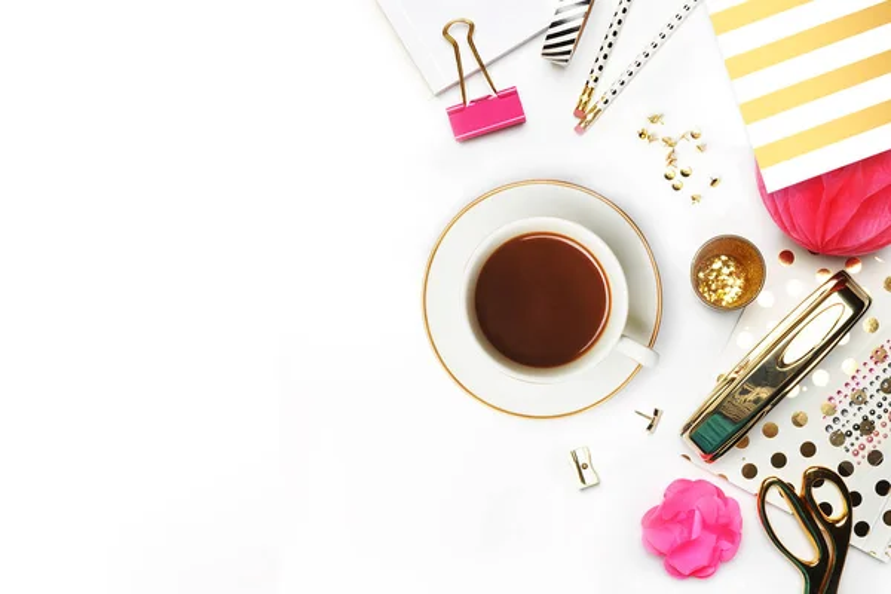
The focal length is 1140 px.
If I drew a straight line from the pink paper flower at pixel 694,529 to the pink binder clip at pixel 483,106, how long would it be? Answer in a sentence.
It's about 0.289 m.
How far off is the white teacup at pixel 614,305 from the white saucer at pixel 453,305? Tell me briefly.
Just about 0.101 m.
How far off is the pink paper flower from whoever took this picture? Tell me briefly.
Looks like 0.688 m.
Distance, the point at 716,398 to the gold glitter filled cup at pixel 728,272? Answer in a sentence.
My estimate is 0.080 m.
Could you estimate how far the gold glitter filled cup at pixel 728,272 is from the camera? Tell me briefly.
Approximately 0.716 m.
